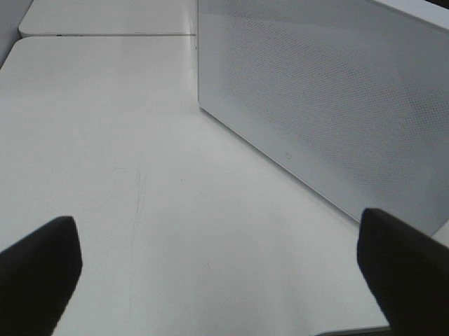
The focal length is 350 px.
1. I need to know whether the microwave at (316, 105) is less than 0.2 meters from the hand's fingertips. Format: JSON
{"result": false}
